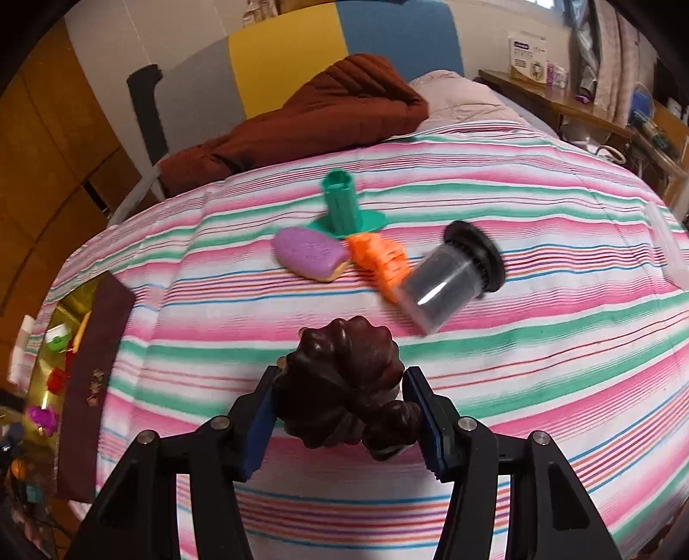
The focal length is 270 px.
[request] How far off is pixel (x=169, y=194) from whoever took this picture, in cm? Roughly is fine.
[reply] Approximately 40 cm
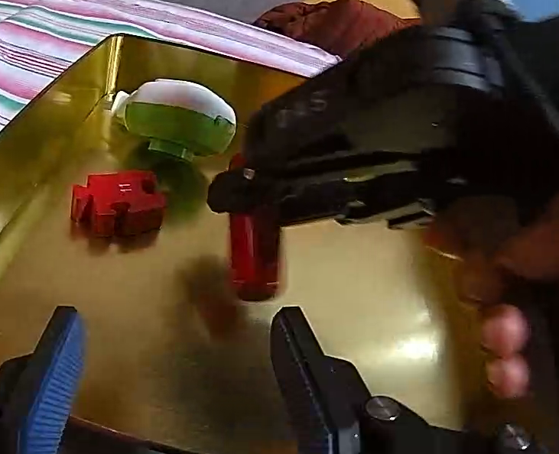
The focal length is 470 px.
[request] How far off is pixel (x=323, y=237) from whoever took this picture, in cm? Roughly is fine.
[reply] Approximately 27 cm
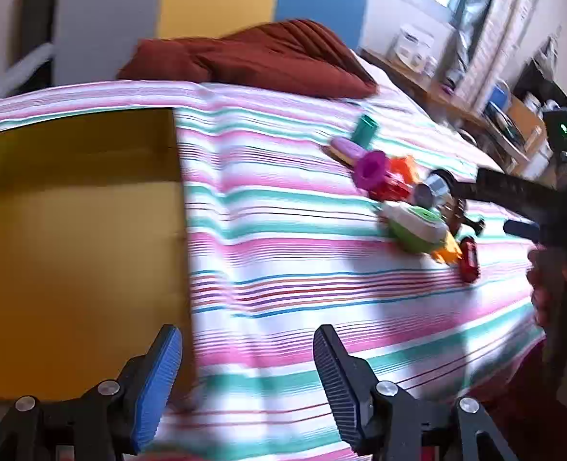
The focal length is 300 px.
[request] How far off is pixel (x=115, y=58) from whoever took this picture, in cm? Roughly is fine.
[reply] Approximately 73 cm
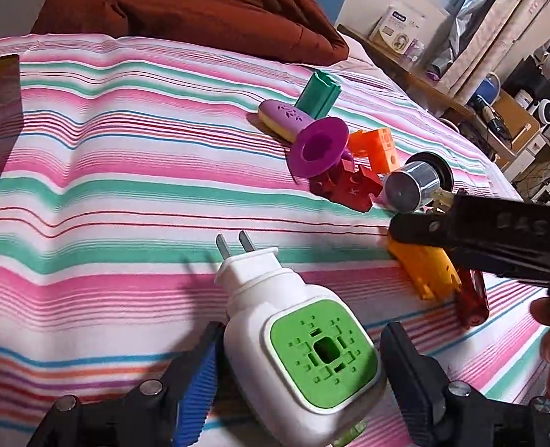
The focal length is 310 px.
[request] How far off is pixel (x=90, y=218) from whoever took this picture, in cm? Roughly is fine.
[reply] Approximately 14 cm
